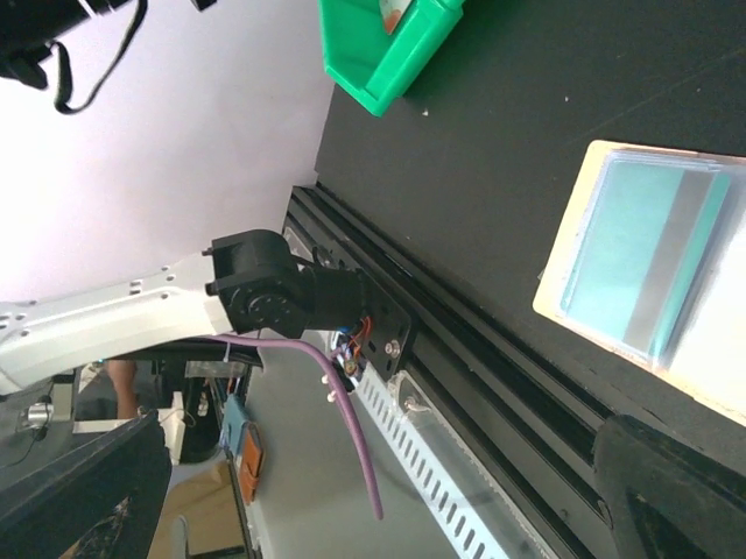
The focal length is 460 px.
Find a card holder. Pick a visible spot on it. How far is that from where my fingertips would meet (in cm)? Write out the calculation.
Where the fingertips would meet: at (381, 439), depth ≈ 9.6 cm
Card holder: at (699, 370), depth ≈ 19.6 cm
Ahead = object depth − fingertip depth = 19.6 − 9.6 = 10.0 cm
Right of the fingertips ≈ 14.2 cm
Down from the fingertips ≈ 0.6 cm
Distance = √(ahead² + right² + down²) = √(10.0² + 14.2² + 0.6²) = 17.4 cm
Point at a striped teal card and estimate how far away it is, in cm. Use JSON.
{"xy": [618, 250], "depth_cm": 23.2}
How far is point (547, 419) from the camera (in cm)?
27.1
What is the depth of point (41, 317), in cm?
33.4
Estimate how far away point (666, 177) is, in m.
0.214
